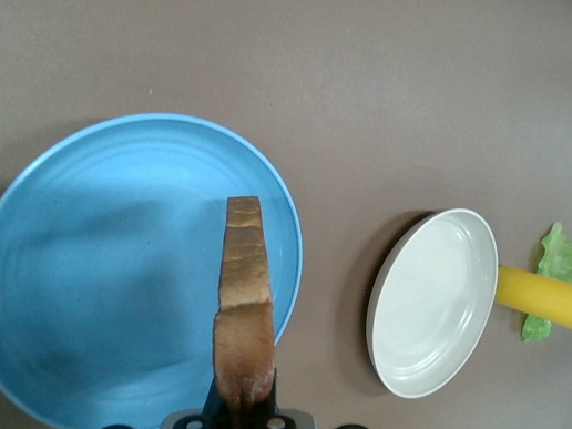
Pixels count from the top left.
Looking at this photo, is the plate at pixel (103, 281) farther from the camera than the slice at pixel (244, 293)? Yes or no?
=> Yes.
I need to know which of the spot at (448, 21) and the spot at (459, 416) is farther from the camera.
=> spot at (459, 416)
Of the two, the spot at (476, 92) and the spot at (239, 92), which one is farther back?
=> spot at (476, 92)
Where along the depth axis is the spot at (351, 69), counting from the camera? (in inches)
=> 13.5
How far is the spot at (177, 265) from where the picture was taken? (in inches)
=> 11.0
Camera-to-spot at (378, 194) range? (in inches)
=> 15.3
